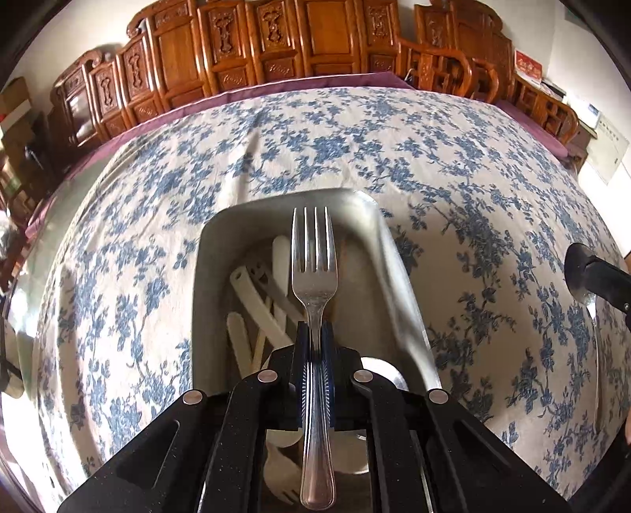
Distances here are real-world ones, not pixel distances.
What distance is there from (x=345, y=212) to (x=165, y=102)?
4.130 ft

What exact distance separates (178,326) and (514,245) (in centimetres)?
33.9

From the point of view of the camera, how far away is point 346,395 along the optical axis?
2.92 inches

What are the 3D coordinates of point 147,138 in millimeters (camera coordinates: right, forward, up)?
(-381, 394, 296)

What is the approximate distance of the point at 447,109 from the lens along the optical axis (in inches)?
15.13

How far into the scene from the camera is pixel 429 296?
177 millimetres

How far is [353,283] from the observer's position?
0.19 m

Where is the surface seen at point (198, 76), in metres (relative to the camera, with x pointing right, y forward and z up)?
(-0.545, 0.765, 0.894)

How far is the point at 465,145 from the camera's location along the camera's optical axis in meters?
0.30

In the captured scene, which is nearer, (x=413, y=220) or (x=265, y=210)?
(x=265, y=210)

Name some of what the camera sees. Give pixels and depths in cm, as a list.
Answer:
- blue-flowered cloth [454, 166]: 26.7 cm
- fork [314, 272]: 15.1 cm
- grey box [205, 276]: 14.6 cm

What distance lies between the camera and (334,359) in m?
0.09

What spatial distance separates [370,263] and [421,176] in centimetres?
14.6

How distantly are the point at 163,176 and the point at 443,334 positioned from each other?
1.316 ft

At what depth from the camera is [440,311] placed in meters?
0.17

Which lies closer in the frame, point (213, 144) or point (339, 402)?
point (339, 402)

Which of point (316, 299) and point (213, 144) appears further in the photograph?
point (213, 144)

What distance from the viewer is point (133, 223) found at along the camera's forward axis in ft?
0.81
